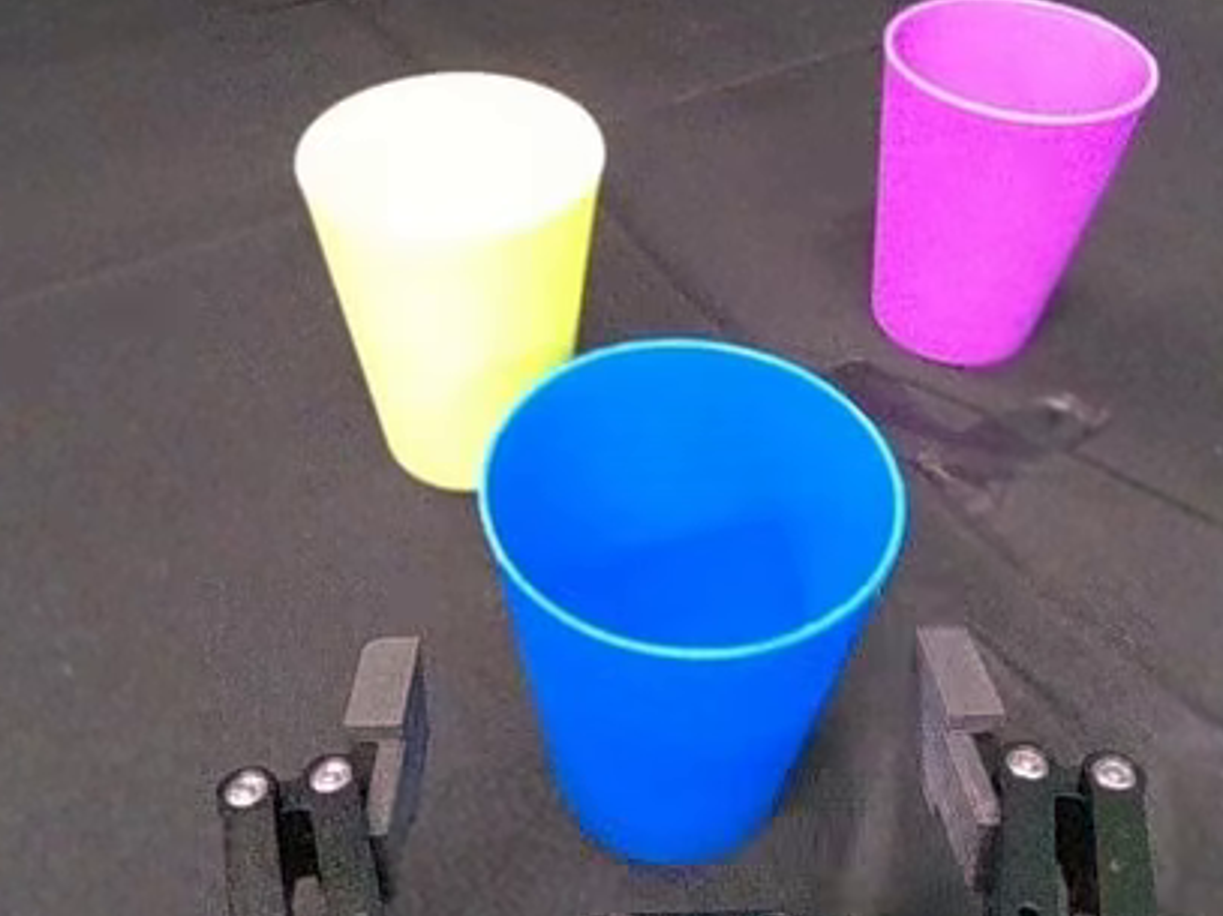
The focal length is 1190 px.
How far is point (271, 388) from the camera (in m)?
0.311
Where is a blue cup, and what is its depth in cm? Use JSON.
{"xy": [689, 503], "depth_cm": 22.2}
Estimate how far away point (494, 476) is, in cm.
18.3
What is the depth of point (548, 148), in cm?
26.2
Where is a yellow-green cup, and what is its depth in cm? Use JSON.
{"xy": [449, 184], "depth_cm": 27.4}
